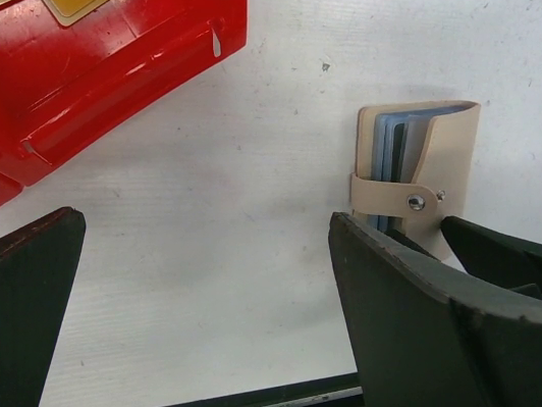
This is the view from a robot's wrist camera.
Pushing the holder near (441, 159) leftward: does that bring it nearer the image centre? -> yes
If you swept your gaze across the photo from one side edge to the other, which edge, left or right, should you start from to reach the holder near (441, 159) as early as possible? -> right
